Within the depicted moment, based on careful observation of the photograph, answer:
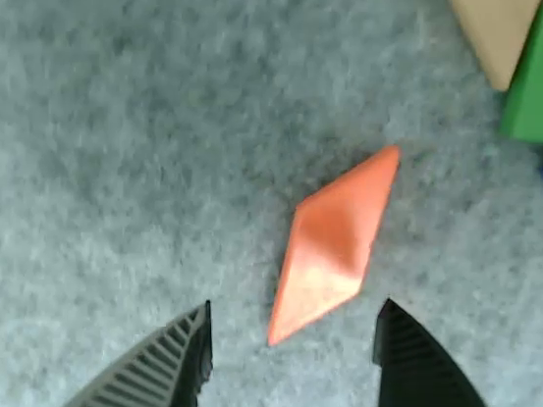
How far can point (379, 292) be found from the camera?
0.169 meters

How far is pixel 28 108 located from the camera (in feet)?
0.480

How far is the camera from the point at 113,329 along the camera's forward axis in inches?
6.86

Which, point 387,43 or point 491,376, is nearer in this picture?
point 387,43

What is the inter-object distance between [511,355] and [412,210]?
7.9 centimetres

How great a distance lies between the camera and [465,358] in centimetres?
18.5

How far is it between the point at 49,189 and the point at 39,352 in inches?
2.73

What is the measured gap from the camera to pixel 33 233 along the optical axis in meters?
0.160

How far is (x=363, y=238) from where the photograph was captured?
0.154 metres

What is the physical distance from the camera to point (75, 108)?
147 millimetres

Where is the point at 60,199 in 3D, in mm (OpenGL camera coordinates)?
(-75, 1, -157)

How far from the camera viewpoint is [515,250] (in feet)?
0.546

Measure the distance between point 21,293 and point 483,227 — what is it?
0.173 metres

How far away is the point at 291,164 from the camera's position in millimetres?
156

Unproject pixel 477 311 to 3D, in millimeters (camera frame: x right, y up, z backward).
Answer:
(78, -41, -175)

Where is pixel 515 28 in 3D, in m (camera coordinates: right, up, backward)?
(0.072, 0.052, -0.136)

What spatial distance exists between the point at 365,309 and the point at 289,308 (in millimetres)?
30

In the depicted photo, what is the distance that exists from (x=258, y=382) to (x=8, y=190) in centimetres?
11.9

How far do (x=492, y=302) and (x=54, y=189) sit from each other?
16.7cm
